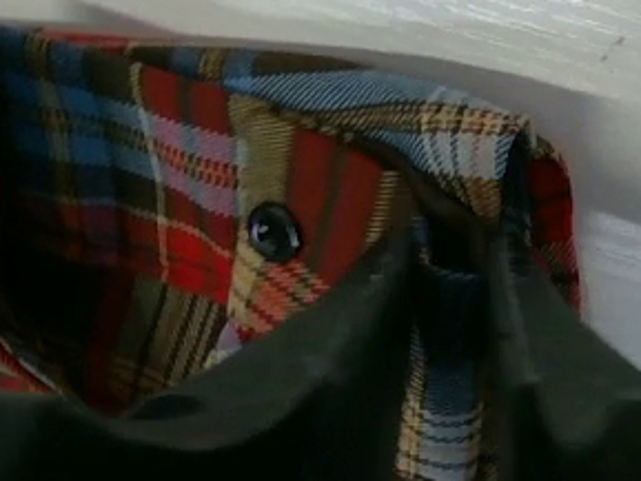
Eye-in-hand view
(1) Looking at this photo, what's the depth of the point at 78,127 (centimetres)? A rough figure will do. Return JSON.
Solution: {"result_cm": 19}
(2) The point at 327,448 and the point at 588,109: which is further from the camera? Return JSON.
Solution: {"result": "point at 588,109"}
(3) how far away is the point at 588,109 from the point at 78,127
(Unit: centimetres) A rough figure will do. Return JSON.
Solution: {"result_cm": 11}
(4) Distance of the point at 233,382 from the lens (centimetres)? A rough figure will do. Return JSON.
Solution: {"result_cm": 9}
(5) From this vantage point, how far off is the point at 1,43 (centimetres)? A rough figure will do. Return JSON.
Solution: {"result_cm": 19}
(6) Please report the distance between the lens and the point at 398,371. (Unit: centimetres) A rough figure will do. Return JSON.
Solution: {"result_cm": 12}
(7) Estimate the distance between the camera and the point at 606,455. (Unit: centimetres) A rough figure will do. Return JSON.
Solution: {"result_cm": 3}
